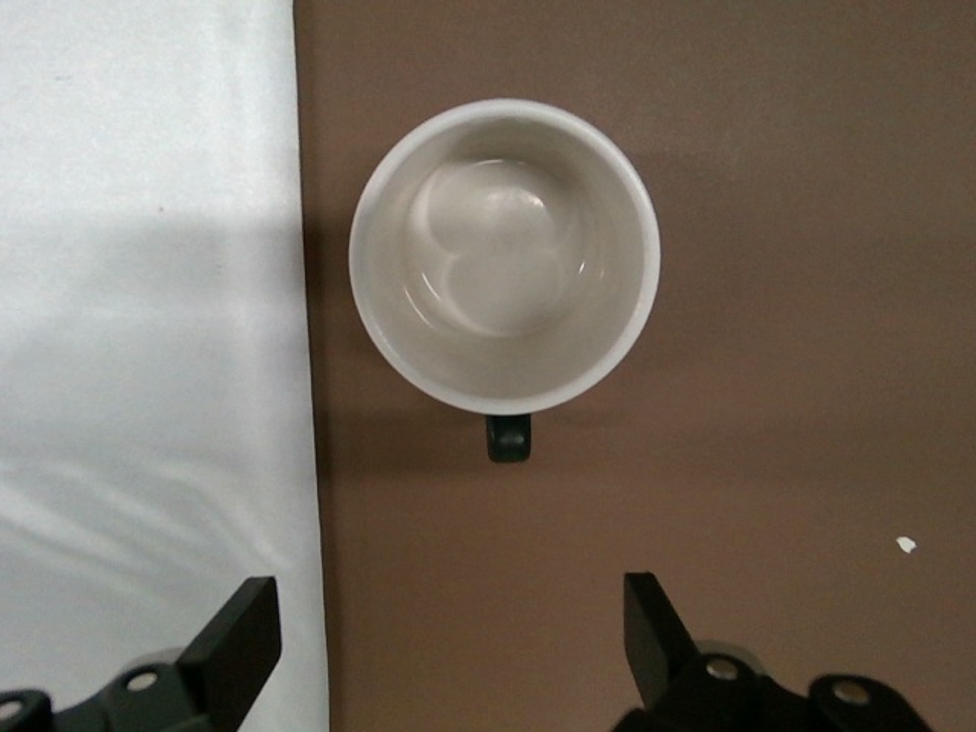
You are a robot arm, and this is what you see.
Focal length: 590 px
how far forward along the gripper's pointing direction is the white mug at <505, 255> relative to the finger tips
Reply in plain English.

The along-axis distance from the fingertips to the white mug at <505, 255> works out to 110 millimetres.

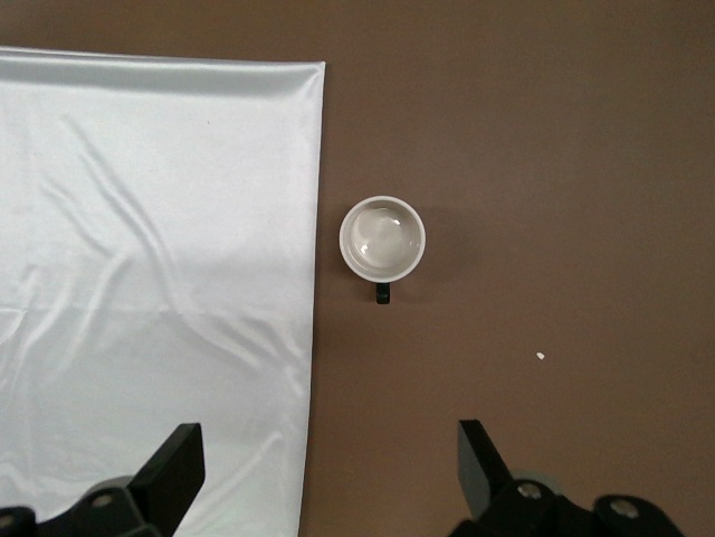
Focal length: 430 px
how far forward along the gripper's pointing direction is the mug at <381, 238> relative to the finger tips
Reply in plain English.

The along-axis distance from the fingertips to the mug at <381, 238> works out to 404 millimetres.

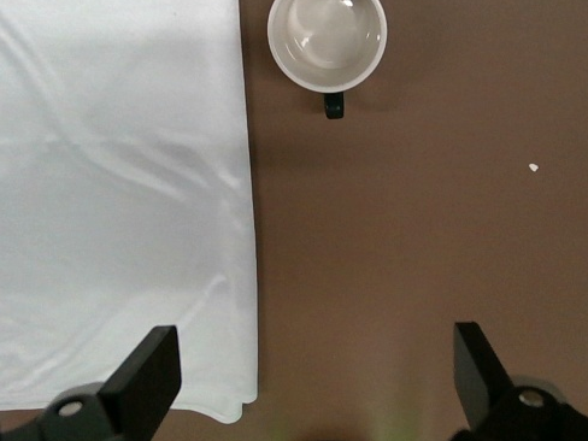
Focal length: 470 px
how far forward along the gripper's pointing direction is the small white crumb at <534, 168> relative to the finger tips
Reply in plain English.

The along-axis distance from the fingertips to the small white crumb at <534, 168> works out to 335 millimetres.

